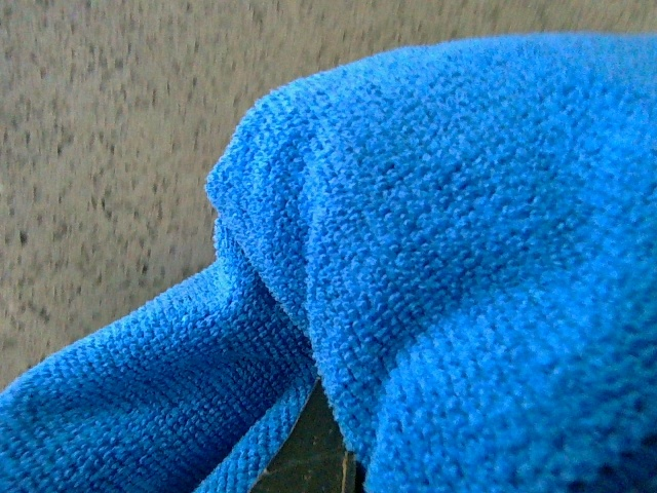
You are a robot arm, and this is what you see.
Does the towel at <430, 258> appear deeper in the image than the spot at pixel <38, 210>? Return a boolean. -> False
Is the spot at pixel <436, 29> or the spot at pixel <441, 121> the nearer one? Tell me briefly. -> The spot at pixel <441, 121>.
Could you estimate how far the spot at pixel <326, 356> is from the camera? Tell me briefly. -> 6.4 cm from the camera.
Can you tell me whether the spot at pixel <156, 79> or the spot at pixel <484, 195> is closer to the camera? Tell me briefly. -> The spot at pixel <484, 195>, it seems.
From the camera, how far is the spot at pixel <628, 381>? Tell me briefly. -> Looks like 5.2 cm.
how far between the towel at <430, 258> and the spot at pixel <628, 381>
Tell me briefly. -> About 2.9 cm, straight-line.
